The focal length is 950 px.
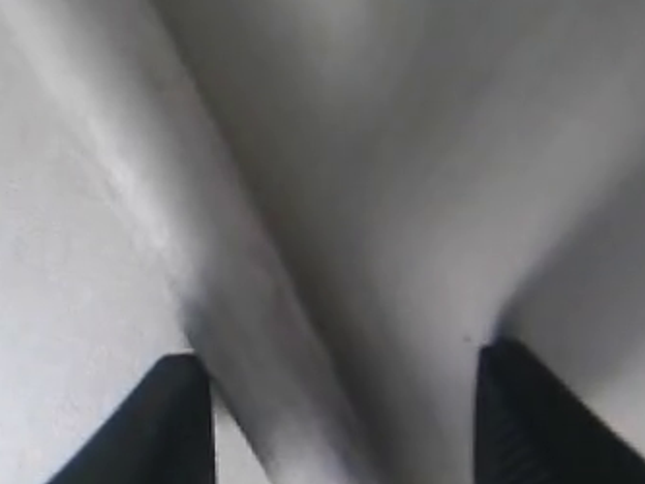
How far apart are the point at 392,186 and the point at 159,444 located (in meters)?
0.041

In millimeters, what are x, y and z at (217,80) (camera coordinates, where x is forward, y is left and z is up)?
(110, 12, 19)

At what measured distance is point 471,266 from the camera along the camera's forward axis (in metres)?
0.121

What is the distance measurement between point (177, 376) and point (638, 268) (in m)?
0.058

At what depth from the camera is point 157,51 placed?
0.351 feet

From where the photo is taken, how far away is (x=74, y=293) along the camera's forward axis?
126 millimetres

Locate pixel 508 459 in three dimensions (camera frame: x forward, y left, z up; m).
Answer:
(0.103, -0.020, -0.023)

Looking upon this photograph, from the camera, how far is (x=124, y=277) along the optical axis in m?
0.125

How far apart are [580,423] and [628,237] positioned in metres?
0.031

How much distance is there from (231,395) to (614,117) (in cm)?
5.8

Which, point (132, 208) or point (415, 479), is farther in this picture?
point (415, 479)

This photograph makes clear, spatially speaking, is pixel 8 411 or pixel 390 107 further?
pixel 8 411

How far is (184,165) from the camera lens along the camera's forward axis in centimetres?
11.1

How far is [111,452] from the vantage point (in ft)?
0.308

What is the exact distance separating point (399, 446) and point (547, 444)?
0.044 meters

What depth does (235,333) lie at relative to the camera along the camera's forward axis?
0.118 metres

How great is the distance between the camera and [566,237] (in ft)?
0.387

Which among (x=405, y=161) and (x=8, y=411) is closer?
(x=405, y=161)

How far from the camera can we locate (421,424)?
0.436 ft

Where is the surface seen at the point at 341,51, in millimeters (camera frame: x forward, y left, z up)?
(108, -2, 22)
